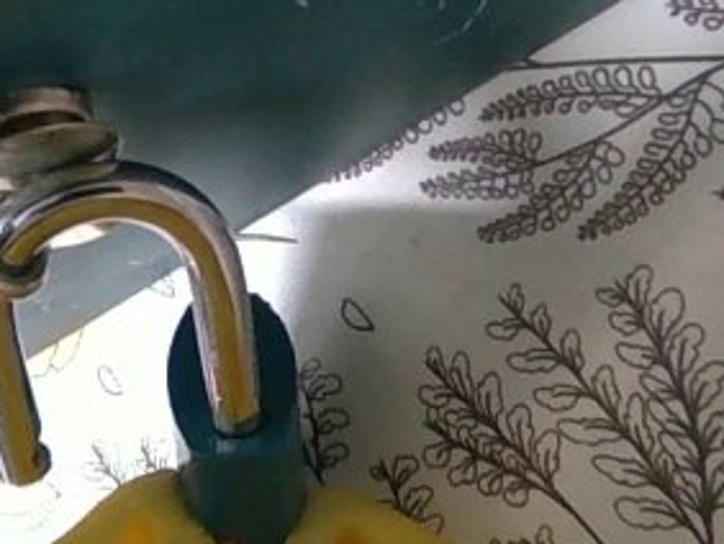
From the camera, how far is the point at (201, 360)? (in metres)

0.086 metres

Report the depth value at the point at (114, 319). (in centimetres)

12.2 centimetres

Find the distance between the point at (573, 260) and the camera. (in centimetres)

9.0 centimetres

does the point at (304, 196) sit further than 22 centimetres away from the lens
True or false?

false

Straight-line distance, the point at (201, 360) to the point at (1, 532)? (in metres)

0.068 metres

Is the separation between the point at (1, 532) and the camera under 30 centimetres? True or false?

true

